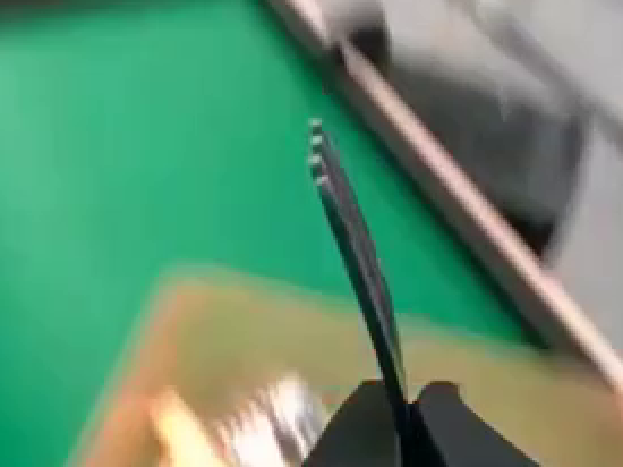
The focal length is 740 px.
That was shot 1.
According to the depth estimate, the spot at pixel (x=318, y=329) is 37.0 centimeters from the camera.
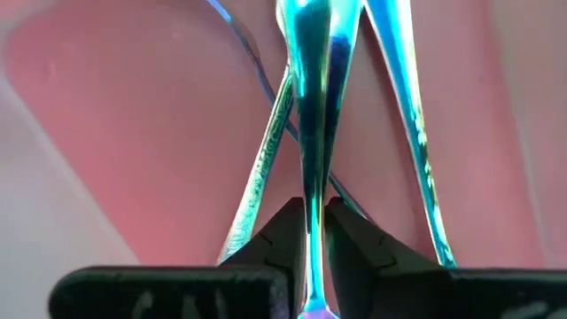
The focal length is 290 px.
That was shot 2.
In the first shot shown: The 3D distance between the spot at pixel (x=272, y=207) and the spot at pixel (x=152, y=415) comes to 19.2 centimeters.
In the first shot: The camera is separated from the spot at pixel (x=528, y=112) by 104.3 centimeters.
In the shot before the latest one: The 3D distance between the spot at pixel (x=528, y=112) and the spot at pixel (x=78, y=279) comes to 76.8 centimeters.
